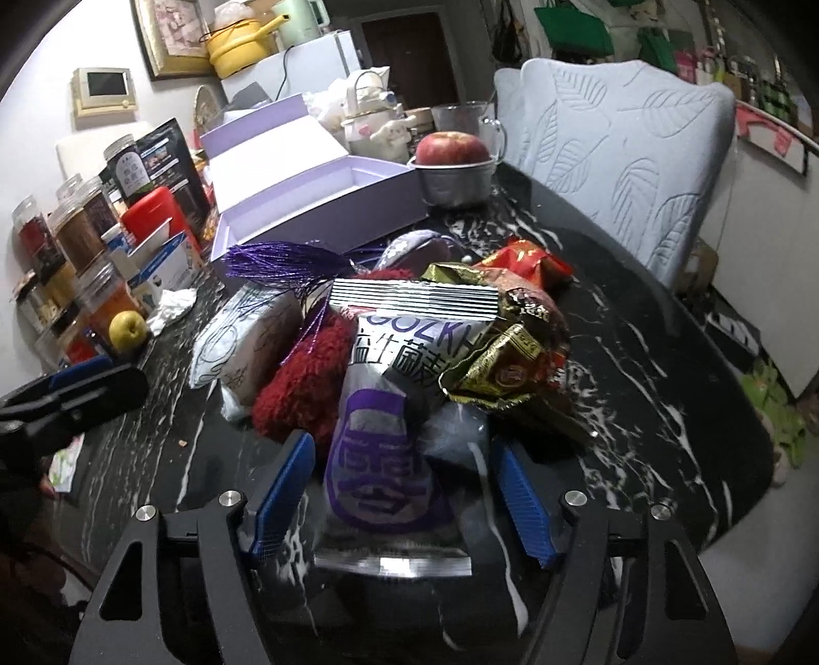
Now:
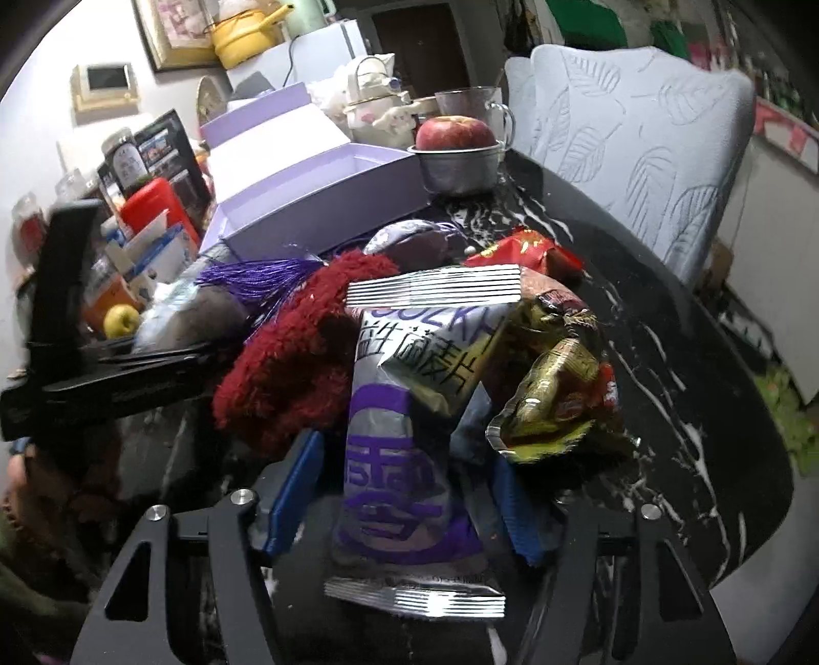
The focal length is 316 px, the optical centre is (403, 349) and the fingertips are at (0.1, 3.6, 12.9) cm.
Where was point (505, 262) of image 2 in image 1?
[503, 270]
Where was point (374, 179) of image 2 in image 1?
[376, 192]
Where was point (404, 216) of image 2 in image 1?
[404, 227]
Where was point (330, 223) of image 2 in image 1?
[334, 233]
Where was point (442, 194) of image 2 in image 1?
[439, 206]
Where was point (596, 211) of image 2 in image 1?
[583, 221]
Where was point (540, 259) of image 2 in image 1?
[534, 266]
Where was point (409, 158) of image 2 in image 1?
[410, 173]
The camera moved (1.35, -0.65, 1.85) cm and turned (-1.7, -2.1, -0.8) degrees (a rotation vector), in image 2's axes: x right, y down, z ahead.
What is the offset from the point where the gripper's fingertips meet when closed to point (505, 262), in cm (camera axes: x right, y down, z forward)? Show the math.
Same point in image 1: (503, 270)
Lens distortion: small
Corrected for the turn = (503, 270) rotated by (1.7, 2.1, 0.8) degrees = (518, 260)
Parallax in x = 518 − 505 = 13 px
Pixels from centre = 518 − 403 = 115 px
Depth = (focal length × move right − pixels from centre × move ahead) ÷ parallax = (316 × 1.35 − 115 × 1.85) ÷ 13 = (426.6 − 212.75) ÷ 13 = 213.85 ÷ 13 = 16.4 cm
Right of the camera ≈ 5.7 cm
Down from the camera ≈ -4.8 cm
From the fingertips = (right, down, depth) − fingertips = (5.7, -4.8, 16.4) − (0.1, 3.6, 12.9) = (5.6, -8.4, 3.5) cm
Between the fingers? no
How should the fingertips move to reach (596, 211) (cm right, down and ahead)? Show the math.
Same point in image 1: (583, 221)
Lens distortion: too large to triangulate
Depth by eye ≈ 23.4 cm
Right of the camera ≈ 18.0 cm
Down from the camera ≈ -12.8 cm
From the fingertips = (right, down, depth) − fingertips = (18.0, -12.8, 23.4) − (0.1, 3.6, 12.9) = (17.9, -16.4, 10.5) cm
Between the fingers? no
